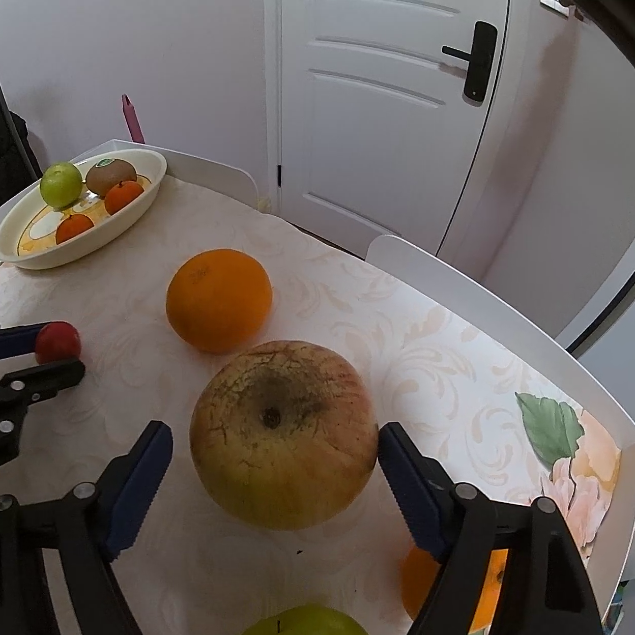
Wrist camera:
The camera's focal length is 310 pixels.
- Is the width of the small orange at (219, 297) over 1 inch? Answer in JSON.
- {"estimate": true}
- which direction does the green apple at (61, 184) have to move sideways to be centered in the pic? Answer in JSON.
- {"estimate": "right"}
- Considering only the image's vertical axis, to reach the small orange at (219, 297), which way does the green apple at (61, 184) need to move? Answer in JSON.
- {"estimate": "down"}
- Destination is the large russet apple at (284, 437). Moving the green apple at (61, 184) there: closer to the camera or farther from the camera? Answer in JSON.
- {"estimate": "closer"}
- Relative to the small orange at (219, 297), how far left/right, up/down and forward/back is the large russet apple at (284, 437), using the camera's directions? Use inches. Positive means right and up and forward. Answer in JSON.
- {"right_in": 1.1, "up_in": -2.0, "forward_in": -2.2}
